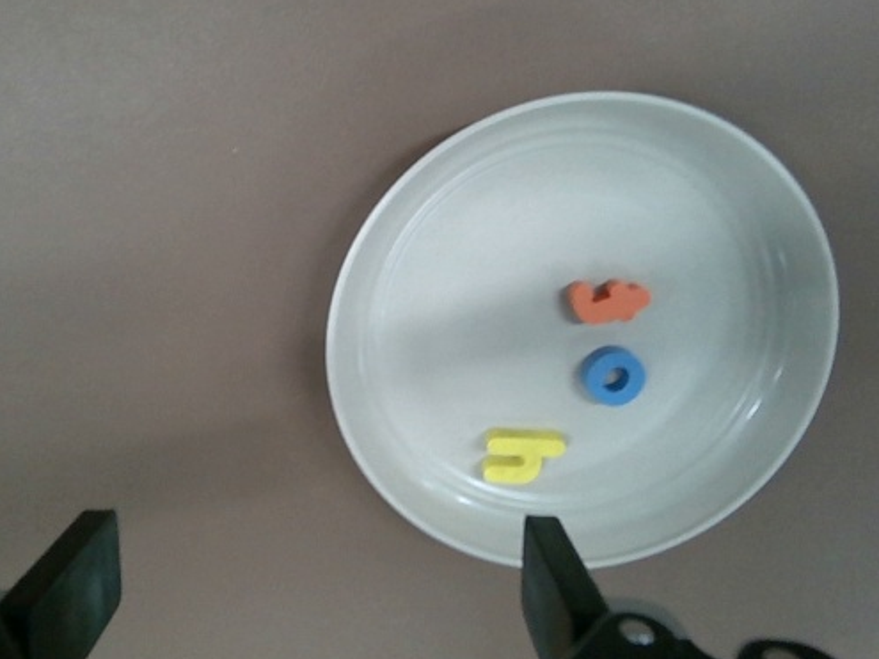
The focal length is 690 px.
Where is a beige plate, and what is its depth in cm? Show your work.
Location: (403, 386)
Edges: (328, 324), (837, 335)
Span in the image = √((837 − 328)² + (335 − 324)²) = 509 px
Actual span ≈ 19.7 cm
Distance from the camera = focal length × actual span ÷ span in the image = 690 × 19.7 ÷ 509 = 26.7 cm
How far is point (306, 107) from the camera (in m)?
0.267
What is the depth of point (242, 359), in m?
0.295
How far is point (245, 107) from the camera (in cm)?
26.7
